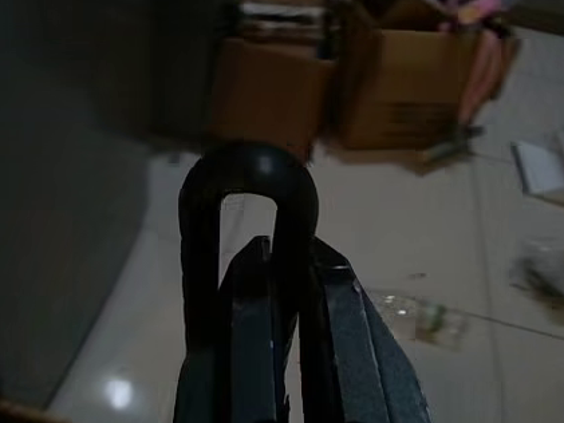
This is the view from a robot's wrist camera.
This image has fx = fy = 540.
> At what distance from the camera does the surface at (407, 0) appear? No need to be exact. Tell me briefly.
Roughly 118 centimetres.
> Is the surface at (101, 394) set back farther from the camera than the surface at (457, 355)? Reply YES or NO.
NO
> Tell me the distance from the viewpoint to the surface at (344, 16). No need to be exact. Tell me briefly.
Depth: 128 centimetres.
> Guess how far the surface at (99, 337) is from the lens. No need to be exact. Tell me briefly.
94 centimetres, roughly.
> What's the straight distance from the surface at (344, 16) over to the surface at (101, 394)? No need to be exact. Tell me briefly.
It comes to 97 centimetres.
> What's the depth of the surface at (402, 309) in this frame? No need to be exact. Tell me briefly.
About 108 centimetres from the camera.
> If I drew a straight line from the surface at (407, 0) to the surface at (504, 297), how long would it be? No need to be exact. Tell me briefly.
I get 67 centimetres.
